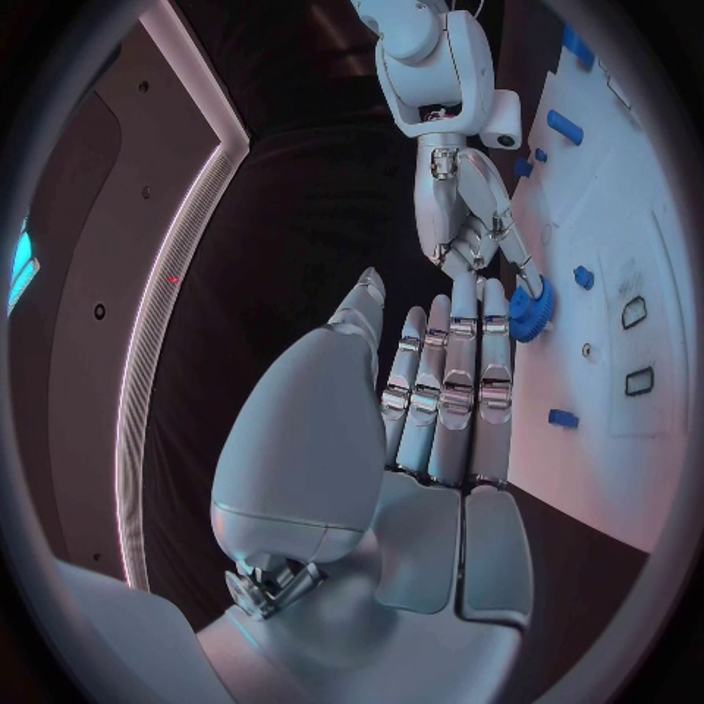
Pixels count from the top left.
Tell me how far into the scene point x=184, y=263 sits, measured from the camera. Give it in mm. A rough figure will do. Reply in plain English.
I'd say 925 mm.

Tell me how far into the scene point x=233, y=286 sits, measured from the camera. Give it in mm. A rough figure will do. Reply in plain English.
I'd say 801 mm.

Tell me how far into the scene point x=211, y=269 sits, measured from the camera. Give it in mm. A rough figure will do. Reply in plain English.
I'd say 879 mm.

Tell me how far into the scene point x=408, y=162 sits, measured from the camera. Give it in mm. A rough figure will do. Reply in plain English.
I'd say 711 mm.

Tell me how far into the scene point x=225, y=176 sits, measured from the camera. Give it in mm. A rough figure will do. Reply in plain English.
I'd say 1010 mm.

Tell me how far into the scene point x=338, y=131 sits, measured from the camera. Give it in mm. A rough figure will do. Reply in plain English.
I'd say 859 mm.

